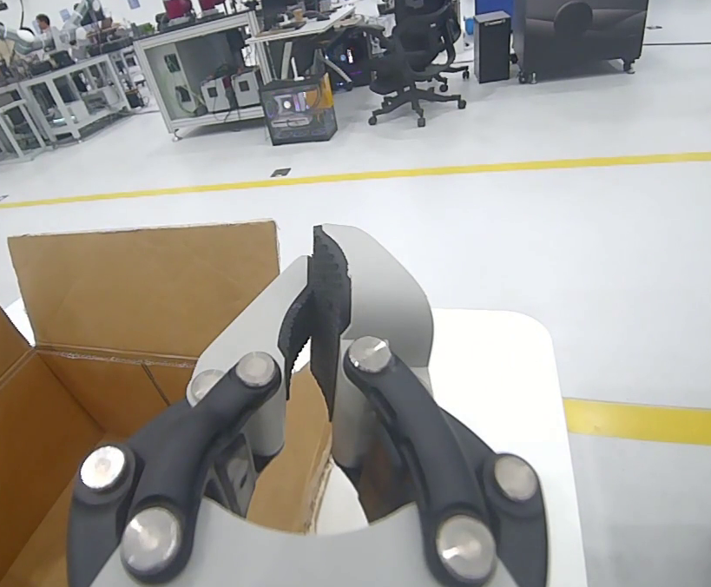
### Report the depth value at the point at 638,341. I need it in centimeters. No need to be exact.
around 127 cm

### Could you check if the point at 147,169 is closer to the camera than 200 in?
yes

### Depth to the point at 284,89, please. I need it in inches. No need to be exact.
around 113 in

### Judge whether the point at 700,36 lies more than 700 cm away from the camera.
no

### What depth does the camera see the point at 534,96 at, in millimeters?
around 2985 mm

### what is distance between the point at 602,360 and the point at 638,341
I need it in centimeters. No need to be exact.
around 14 cm

